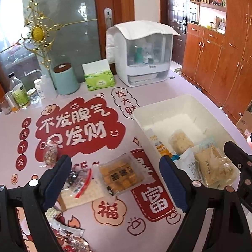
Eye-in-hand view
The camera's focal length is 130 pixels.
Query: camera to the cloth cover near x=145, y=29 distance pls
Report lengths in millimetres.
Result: 402 millimetres
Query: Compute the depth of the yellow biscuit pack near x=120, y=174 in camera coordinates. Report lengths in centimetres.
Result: 27.5 centimetres
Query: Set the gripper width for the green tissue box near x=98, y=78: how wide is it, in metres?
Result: 0.124 metres
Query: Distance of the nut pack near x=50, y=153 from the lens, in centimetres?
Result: 34.0 centimetres
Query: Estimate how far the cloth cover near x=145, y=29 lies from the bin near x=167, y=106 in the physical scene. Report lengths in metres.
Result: 0.315 metres
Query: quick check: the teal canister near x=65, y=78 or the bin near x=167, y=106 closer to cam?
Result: The bin
